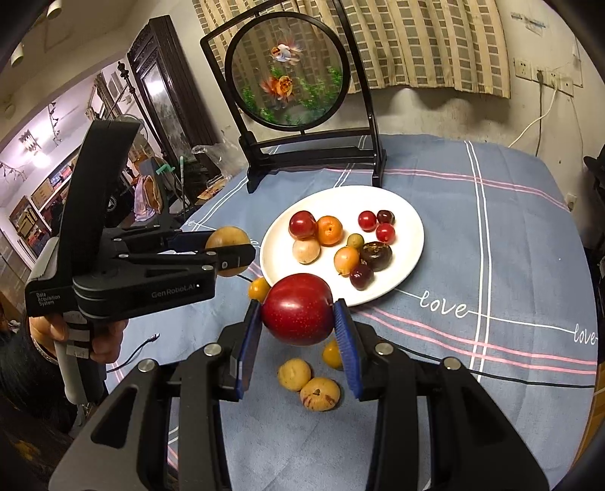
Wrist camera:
Euclidean the red apple at (298, 309)–the plate at (407, 226): 285 mm
camera range to the red apple at (298, 309): 104 mm
nearer the camera, the spot at (267, 51) or the spot at (482, 249): the spot at (482, 249)
the spot at (363, 227) to the small orange fruit at (259, 288) straight line: 187 mm
camera range to the small orange fruit at (259, 288): 328 mm
camera depth of the plate at (407, 226): 328 mm
camera range to the spot at (378, 192): 390 mm
Euclidean the spot at (267, 51)–the spot at (378, 192): 387 mm
